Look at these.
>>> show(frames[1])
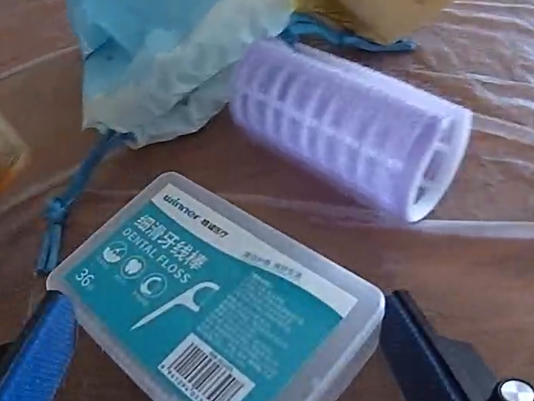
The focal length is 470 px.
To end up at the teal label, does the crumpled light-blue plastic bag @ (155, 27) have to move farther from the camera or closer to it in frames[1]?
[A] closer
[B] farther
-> [A]
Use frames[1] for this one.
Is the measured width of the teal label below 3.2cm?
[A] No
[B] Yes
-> [A]
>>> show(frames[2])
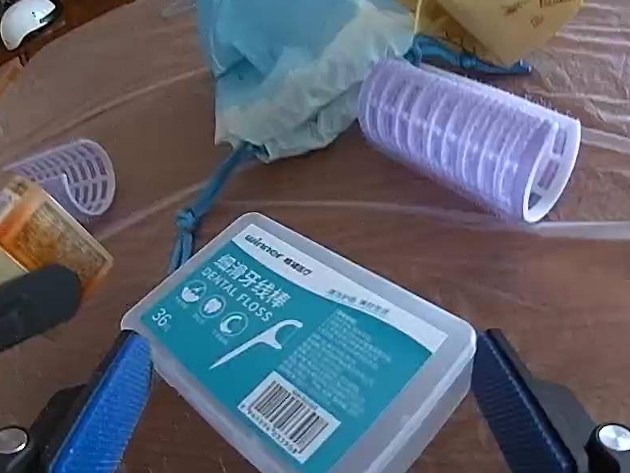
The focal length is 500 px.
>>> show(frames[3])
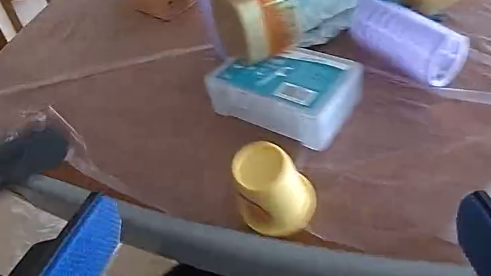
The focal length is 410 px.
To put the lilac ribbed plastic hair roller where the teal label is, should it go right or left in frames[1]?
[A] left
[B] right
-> [A]
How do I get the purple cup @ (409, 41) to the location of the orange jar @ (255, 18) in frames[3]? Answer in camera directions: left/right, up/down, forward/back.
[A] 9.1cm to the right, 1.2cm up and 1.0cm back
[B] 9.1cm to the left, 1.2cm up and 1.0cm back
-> [B]
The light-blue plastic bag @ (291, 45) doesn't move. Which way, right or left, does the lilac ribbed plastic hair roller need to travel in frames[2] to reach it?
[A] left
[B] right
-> [A]
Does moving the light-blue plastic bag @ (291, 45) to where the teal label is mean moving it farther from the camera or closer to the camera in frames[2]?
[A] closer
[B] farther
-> [A]
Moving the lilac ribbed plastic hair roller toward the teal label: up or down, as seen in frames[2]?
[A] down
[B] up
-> [A]
